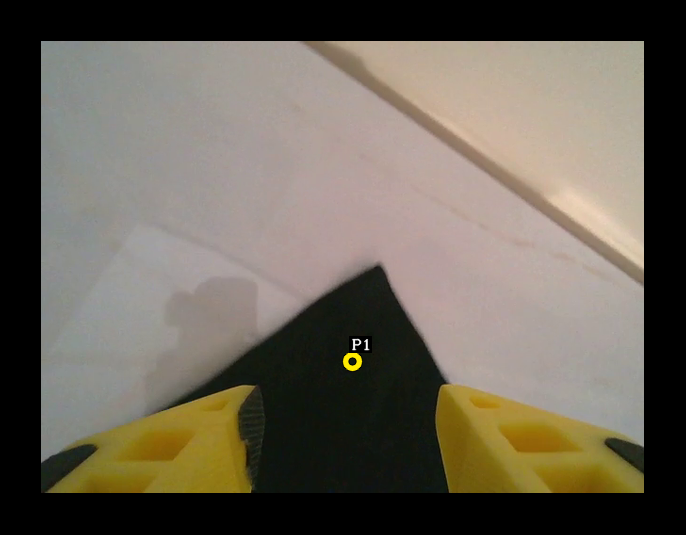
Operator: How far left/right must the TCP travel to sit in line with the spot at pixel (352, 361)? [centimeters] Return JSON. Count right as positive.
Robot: {"right_cm": 0.2}
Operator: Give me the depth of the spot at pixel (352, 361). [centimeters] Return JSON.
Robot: {"value_cm": 15.5}
